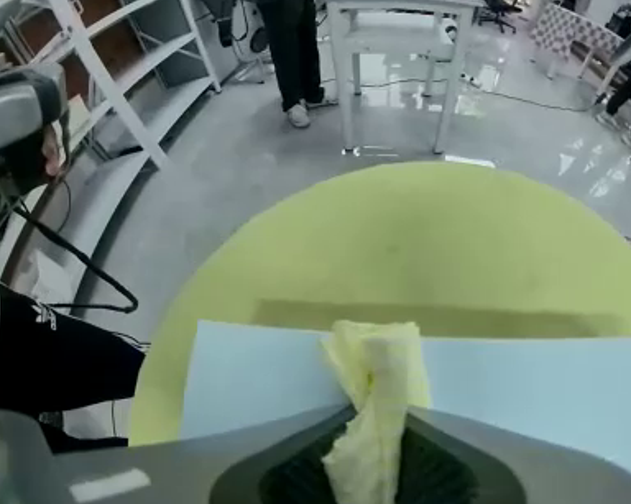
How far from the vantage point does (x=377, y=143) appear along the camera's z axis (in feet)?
4.499

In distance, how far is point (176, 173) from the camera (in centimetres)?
163.5

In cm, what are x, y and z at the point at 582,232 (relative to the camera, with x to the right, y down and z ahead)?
(26.7, -3.0, 16.4)

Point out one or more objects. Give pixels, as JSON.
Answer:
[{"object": "yellow cloth", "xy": [378, 380]}]

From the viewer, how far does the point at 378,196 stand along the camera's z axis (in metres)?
0.233

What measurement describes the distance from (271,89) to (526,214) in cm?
229.9

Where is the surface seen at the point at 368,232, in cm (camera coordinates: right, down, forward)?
(4.6, -1.8, 21.6)

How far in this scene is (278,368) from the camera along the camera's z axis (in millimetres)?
124

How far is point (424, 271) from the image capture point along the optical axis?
0.187 meters

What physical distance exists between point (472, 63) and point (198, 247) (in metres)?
2.819

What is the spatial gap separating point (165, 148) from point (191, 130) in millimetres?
243

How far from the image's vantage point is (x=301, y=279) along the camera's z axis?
0.681 ft

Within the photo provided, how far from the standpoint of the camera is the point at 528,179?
0.677 ft

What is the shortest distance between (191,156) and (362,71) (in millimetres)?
1516

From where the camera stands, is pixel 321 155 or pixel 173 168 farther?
pixel 173 168

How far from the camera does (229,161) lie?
156.0cm

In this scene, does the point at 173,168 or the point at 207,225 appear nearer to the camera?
the point at 207,225

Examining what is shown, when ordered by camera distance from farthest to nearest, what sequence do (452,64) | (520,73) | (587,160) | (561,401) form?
1. (520,73)
2. (587,160)
3. (452,64)
4. (561,401)
